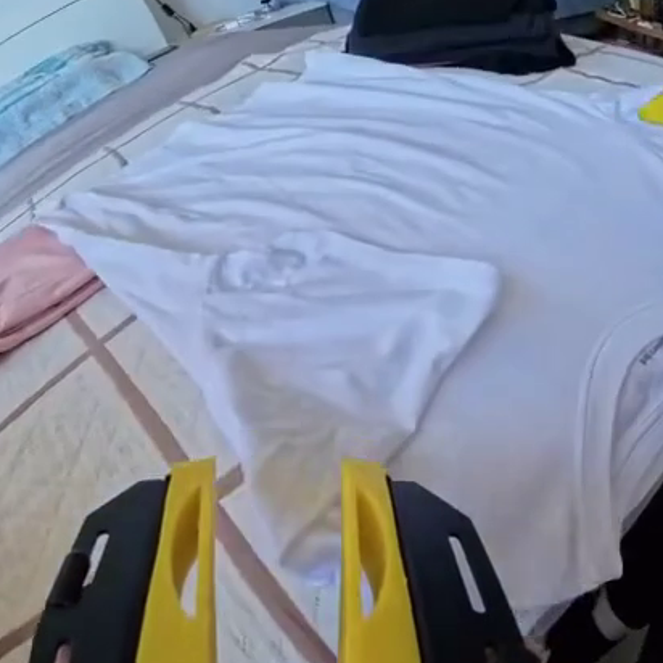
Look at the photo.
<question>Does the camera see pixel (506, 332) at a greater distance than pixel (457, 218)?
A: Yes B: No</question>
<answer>B</answer>
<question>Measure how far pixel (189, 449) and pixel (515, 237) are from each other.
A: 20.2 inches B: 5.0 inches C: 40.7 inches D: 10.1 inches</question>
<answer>D</answer>
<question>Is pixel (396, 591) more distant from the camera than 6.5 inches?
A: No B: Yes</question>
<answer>A</answer>
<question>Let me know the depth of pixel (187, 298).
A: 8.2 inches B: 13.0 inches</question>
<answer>B</answer>
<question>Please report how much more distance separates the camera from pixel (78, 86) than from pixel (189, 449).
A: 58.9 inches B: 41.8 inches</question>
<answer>B</answer>
